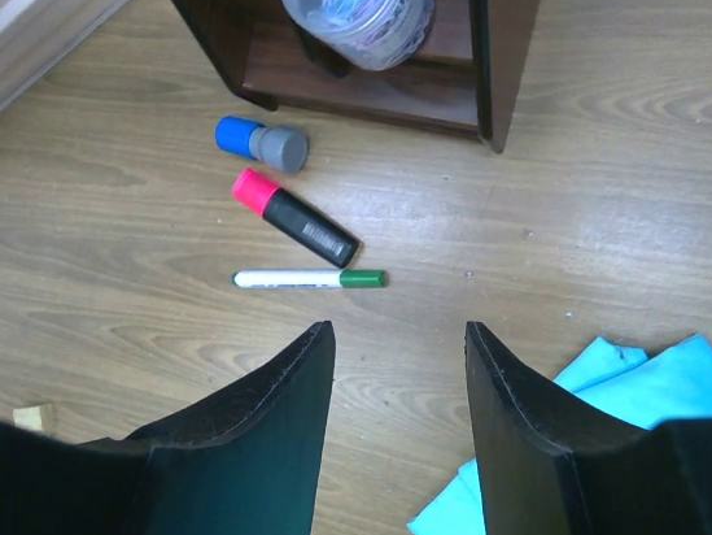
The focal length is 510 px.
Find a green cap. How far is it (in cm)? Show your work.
Location: (350, 277)
Edges: (340, 279), (385, 279)
Size in pixels = 385 − 340 = 45 px
Actual size ≈ 3.2 cm
Distance from the camera = focal length × actual size ÷ size in pixels = 510 × 3.2 ÷ 45 = 36.3 cm
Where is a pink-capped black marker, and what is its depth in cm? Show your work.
Location: (263, 195)
Edges: (285, 232), (304, 204)
Size in pixels = √((304 − 285)² + (232 − 204)²) = 34 px
Actual size ≈ 2.5 cm
Distance from the camera = focal length × actual size ÷ size in pixels = 510 × 2.5 ÷ 34 = 37.5 cm
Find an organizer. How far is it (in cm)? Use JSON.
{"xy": [457, 88], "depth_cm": 30.3}
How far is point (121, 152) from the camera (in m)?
0.434
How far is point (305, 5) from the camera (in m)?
0.232
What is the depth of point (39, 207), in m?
0.461
